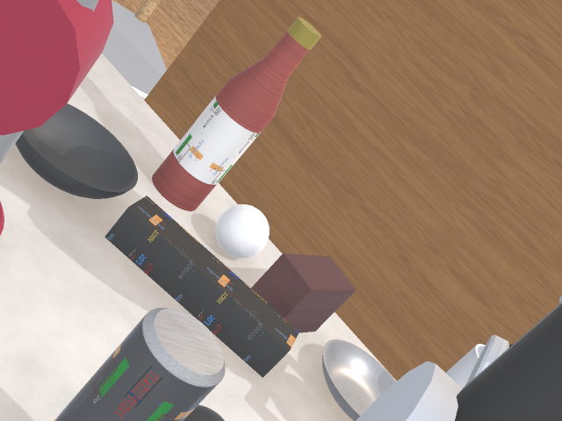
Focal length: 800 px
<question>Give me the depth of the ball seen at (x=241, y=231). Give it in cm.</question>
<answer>80.9 centimetres</answer>
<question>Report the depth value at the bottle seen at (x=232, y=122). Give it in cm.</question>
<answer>80.3 centimetres</answer>
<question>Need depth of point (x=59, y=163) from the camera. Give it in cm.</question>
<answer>74.1 centimetres</answer>
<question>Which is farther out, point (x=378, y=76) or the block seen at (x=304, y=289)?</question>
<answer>point (x=378, y=76)</answer>
